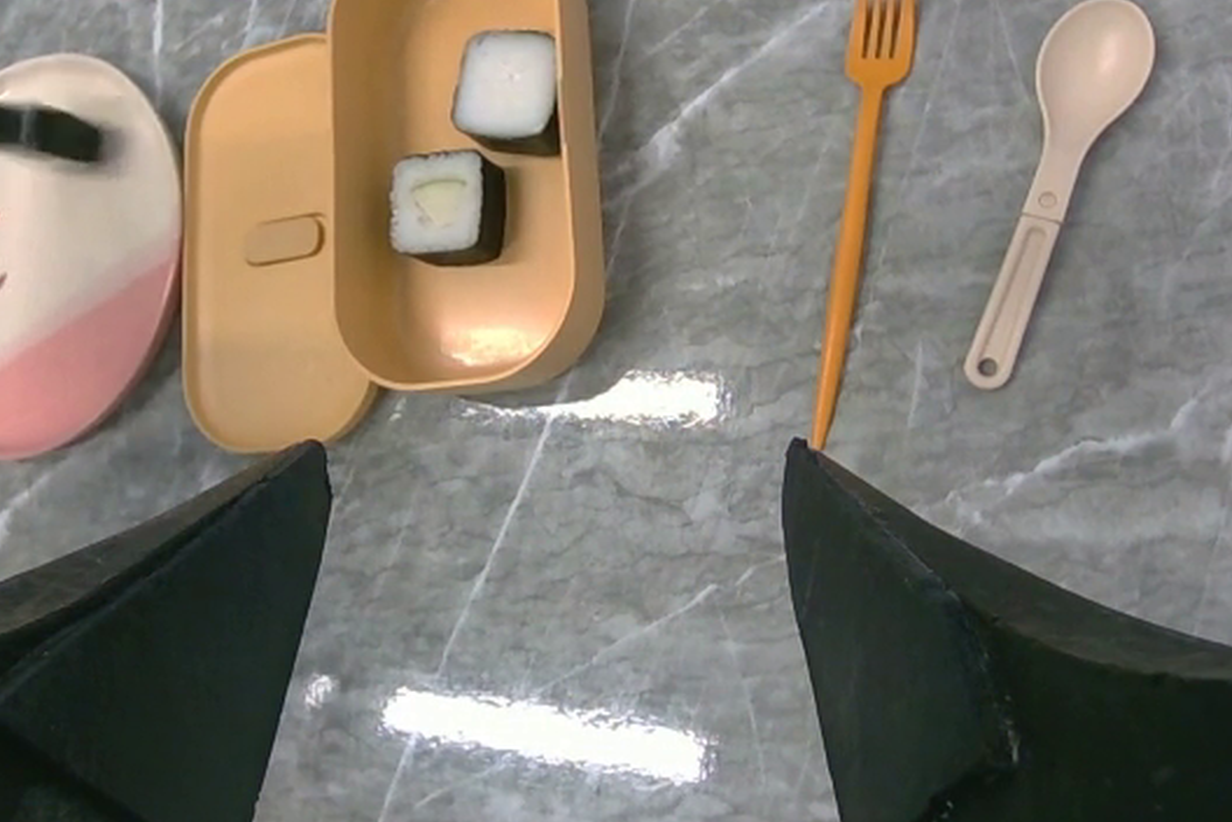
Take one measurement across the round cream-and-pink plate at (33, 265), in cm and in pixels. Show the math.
True size ≈ 20.8 cm
Opposite edges: (18, 458), (46, 57)
Size in pixels = √((46 − 18)² + (458 − 57)²) = 402 px
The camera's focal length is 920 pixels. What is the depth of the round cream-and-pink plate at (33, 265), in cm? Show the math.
Depth = focal length × true size ÷ size in pixels = 920 × 20.8 ÷ 402 = 47.6 cm
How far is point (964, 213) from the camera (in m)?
0.317
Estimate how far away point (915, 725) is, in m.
0.088
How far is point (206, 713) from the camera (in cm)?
10.2
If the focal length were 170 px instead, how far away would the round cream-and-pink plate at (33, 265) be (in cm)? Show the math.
Depth = focal length × true size ÷ size in pixels = 170 × 20.8 ÷ 402 = 8.8 cm
